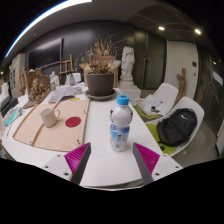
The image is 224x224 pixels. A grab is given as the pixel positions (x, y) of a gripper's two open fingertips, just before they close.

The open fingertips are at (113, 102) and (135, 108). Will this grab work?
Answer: Yes

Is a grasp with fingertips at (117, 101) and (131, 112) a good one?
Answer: Yes

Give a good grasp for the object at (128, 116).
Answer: [[109, 106], [133, 110]]

